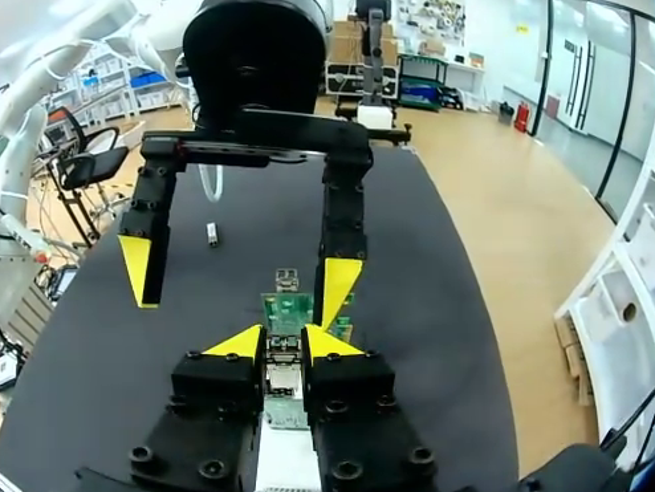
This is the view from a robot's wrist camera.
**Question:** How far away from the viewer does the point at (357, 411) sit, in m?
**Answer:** Maybe 0.070 m.

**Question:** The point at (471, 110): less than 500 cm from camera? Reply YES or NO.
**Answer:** YES.

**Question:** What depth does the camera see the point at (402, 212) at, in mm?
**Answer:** 494 mm.

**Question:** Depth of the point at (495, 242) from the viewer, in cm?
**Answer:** 149.1 cm or so.

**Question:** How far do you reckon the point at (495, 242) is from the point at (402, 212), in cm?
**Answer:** About 133.7 cm, straight-line.

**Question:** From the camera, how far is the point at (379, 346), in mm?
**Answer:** 314 mm, roughly.

